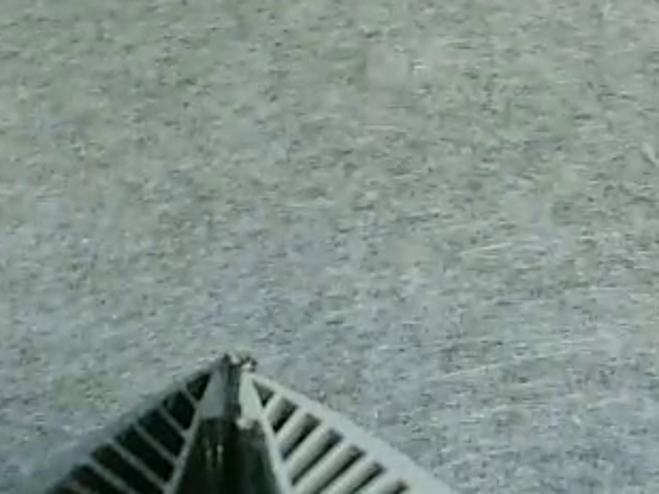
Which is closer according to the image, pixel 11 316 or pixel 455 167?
pixel 11 316

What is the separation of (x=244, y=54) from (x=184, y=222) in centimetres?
8.8

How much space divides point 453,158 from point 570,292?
62mm

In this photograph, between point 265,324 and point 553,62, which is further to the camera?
point 553,62

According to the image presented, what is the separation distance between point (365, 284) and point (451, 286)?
0.023 meters

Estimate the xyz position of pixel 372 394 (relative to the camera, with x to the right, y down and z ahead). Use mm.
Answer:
(10, 36, 237)

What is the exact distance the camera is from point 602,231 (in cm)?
27.4

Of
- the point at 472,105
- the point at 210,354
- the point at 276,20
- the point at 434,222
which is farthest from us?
the point at 276,20

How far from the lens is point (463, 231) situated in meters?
0.276

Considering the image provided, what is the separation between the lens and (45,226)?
28.7cm

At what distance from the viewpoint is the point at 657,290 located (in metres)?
0.257

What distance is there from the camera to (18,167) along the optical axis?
0.307 meters

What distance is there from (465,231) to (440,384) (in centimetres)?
5.5

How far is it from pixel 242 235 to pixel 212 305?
0.091ft

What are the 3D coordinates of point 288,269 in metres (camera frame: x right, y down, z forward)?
(-0.011, 0.006, 0.269)

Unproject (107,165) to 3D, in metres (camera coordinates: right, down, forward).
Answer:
(-0.071, -0.026, 0.306)

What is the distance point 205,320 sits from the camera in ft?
0.844

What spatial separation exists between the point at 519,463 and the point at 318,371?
5.4 cm

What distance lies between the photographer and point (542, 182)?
289mm

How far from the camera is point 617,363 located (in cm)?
24.1

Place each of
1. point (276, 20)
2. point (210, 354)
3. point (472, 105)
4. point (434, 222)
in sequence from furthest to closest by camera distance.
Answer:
point (276, 20), point (472, 105), point (434, 222), point (210, 354)

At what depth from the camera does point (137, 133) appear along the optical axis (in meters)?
0.317

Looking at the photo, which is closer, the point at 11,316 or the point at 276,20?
the point at 11,316
